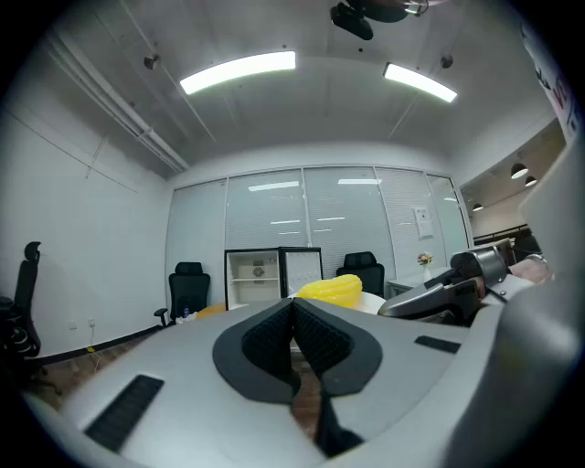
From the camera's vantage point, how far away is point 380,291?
1.206m

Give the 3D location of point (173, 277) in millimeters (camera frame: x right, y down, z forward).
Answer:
(-1397, 529, 1279)

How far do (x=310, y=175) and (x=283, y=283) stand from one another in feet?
4.887

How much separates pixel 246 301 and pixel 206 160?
225.8 centimetres

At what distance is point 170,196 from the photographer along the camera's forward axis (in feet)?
5.945

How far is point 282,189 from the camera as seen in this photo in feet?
5.734

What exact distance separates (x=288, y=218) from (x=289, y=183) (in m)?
0.503

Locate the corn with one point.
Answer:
[330, 289]

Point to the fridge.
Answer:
[260, 275]

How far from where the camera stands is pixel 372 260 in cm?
131.8

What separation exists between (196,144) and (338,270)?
315.9cm

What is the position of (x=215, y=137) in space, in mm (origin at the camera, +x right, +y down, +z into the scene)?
(-1391, -1721, 2009)

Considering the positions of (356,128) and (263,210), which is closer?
(263,210)

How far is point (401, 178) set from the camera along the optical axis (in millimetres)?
1748

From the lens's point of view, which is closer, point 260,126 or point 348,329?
point 348,329

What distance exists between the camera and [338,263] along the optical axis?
1523mm

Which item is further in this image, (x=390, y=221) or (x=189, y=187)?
(x=189, y=187)

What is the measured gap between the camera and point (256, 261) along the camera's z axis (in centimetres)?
109.5

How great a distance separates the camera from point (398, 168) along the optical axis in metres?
1.780
